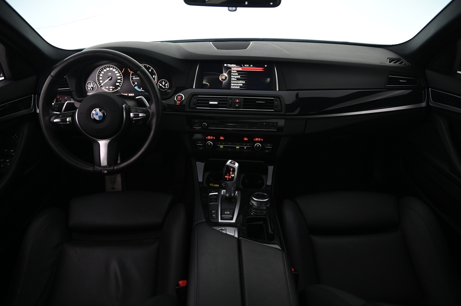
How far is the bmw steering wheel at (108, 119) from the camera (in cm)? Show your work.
Edge pixels: (100, 48), (101, 173)
True size ≈ 38.9 cm
Apparent size = √((101 - 100)² + (173 - 48)²) = 125 px
Focal length ≈ 310 px
Depth = focal length · true size / apparent size = 310 · 38.9 / 125 = 96.5 cm
